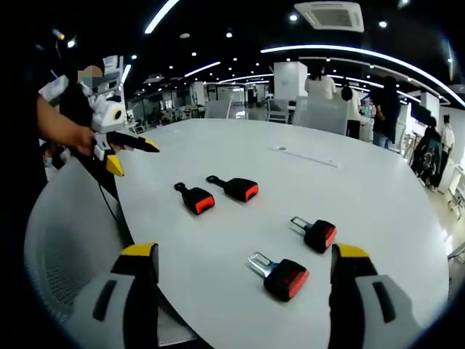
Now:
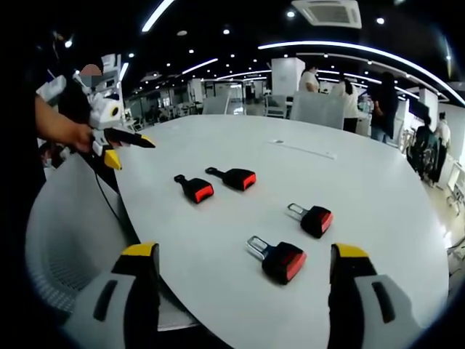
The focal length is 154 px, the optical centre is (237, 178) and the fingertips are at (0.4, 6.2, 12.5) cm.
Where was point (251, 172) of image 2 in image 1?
[254, 183]
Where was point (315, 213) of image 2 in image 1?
[319, 228]
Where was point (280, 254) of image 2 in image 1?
[283, 271]
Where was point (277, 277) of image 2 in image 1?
[279, 295]
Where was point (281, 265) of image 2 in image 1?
[284, 283]
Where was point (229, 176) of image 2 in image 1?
[231, 186]
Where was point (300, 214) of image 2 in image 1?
[303, 228]
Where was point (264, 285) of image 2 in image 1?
[265, 302]
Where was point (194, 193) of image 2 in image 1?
[194, 204]
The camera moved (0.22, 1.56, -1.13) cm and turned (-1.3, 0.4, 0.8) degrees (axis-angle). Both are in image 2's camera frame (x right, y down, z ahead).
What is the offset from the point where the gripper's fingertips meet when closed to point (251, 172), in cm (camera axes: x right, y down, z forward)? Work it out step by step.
Same point in image 1: (254, 183)
Lens distortion: small
Corrected for the turn = (254, 183) rotated by (1.3, -0.4, -0.8) degrees = (253, 179)
Disparity in y = 179 - 172 = 7 px, too small to triangulate
Estimated depth: about 35.9 cm
Right of the camera = (x - centre x) * depth / focal length = (251 - 237) * 35.9 / 154 = 3.3 cm
Down from the camera = (y - centre y) * depth / focal length = (172 - 178) * 35.9 / 154 = -1.4 cm
Offset = (right, down, depth) - fingertips = (3.3, -1.4, 35.9) - (0.4, 6.2, 12.5) = (2.9, -7.6, 23.4) cm
Between the fingers? no
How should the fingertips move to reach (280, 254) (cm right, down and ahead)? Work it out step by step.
Same point in image 1: (283, 271)
Lens distortion: too large to triangulate
Estimated depth: about 17.9 cm
Right of the camera: about 5.7 cm
Down from the camera: about 9.9 cm
Offset = (right, down, depth) - fingertips = (5.7, 9.9, 17.9) - (0.4, 6.2, 12.5) = (5.3, 3.7, 5.4) cm
Between the fingers? no
